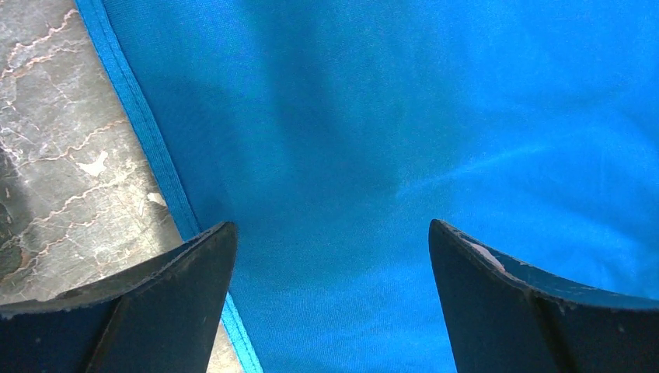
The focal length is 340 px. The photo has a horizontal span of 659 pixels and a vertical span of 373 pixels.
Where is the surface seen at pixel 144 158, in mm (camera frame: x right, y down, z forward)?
(-76, -12, 134)

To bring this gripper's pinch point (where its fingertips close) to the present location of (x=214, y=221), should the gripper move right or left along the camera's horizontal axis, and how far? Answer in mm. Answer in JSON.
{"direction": "left", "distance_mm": 52}

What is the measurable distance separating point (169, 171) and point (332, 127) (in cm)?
7.2

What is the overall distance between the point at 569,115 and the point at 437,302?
0.447 feet

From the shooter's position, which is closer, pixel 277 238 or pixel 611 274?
pixel 277 238

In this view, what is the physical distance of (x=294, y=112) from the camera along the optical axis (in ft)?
0.48

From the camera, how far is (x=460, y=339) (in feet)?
0.37

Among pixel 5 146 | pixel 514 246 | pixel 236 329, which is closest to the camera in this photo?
pixel 5 146

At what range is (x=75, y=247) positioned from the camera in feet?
0.44

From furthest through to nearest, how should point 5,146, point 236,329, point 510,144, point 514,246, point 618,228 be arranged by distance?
point 618,228 → point 514,246 → point 510,144 → point 236,329 → point 5,146

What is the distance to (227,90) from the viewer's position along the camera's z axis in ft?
0.45

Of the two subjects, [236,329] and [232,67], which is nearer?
[232,67]

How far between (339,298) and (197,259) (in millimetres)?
94

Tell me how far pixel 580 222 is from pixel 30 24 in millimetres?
302

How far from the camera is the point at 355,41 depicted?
14.8 centimetres

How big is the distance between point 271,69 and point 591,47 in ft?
0.59

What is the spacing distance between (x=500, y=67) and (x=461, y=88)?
25 millimetres

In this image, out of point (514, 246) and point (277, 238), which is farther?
point (514, 246)

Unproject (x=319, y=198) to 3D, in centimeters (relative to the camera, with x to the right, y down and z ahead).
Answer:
(-0.8, 0.5, 16.2)

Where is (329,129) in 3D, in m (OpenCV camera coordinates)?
(-0.003, -0.027, 0.155)

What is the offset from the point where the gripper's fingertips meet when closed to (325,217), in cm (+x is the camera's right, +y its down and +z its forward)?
(-0.3, -0.4, 1.7)

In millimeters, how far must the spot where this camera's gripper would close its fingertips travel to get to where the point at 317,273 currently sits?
35

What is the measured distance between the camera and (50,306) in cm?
6.1

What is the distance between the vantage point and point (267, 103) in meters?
0.14

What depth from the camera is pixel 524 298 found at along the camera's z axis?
0.07m

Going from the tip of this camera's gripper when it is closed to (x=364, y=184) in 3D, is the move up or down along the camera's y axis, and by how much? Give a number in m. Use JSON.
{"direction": "up", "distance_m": 0.020}

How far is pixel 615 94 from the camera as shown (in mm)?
204
